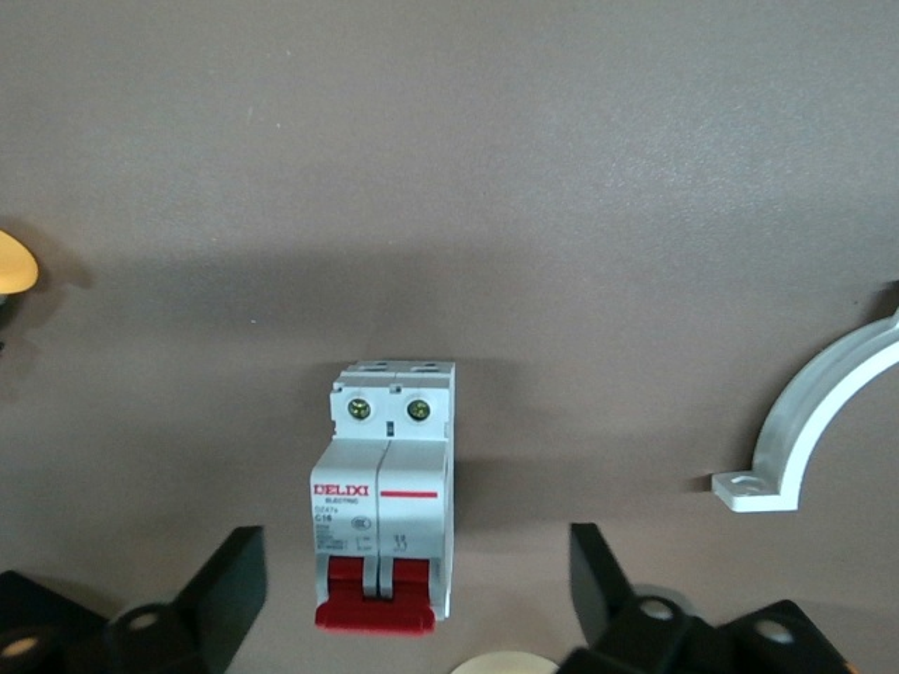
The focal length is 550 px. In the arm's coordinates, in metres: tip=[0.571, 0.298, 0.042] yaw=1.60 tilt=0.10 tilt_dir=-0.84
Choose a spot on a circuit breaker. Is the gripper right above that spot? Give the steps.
Circuit breaker: at (384, 493)
Spot straight below the gripper: (417, 537)
Gap right in the image ≈ -0.005 m
Gap up in the image ≈ 0.024 m
Image right, in the arm's axes = (cos(yaw), sin(yaw)) = (cos(1.60), sin(1.60)) = (-0.029, 1.000)
Image up, in the arm's axes = (-sin(yaw), cos(yaw)) = (-1.000, -0.029)
Move = gap right × image right + gap up × image up = -0.005 × (-0.029, 1.000) + 0.024 × (-1.000, -0.029) = (-0.024, -0.006) m
New position = tip + move = (0.571, 0.298) + (-0.024, -0.006) = (0.547, 0.292) m
Length of the move = √((-0.024)² + (-0.006)²) = 0.025 m
Lined up (within 0.02 m)? 0.025 ≥ 0.02, so no
